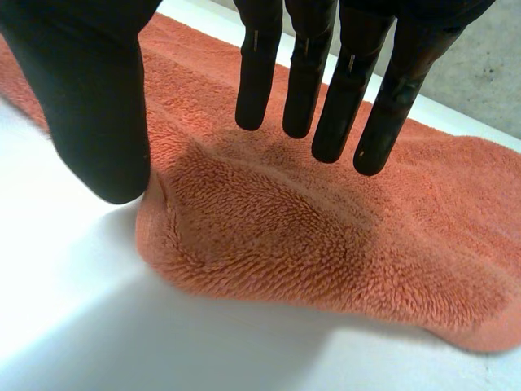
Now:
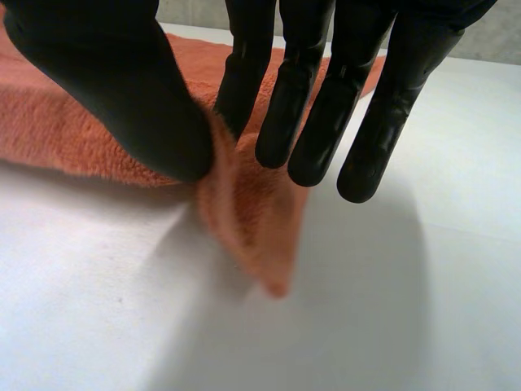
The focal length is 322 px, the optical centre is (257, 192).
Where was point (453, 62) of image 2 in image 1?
out of view
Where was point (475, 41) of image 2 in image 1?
out of view
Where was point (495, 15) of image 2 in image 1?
out of view
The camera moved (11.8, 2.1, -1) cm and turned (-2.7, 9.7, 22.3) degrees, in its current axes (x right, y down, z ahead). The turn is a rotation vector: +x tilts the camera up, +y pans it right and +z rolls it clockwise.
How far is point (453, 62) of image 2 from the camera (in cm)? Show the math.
Match in image 1: out of view, so can't triangulate
Depth by eye ≈ 53.3 cm
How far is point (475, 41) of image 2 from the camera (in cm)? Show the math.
Match in image 1: out of view, so can't triangulate
Depth by eye ≈ 54.9 cm
